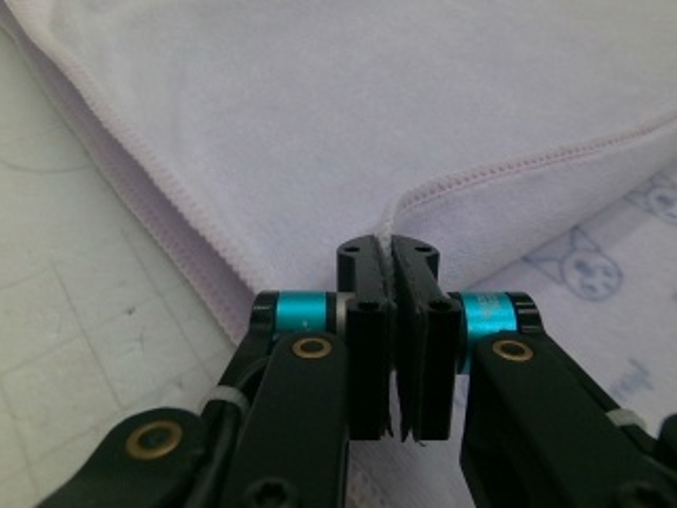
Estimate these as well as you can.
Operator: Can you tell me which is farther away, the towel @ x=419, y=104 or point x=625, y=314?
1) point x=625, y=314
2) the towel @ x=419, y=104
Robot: 2
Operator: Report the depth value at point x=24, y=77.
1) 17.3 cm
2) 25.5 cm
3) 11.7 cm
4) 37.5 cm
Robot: 1
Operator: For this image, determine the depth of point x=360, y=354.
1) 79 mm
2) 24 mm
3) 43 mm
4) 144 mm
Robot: 1
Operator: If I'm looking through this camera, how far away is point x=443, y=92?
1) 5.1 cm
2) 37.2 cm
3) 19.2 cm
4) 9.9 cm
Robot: 3
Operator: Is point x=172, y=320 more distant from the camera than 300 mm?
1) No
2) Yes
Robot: 1
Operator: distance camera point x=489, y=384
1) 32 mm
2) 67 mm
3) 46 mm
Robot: 2
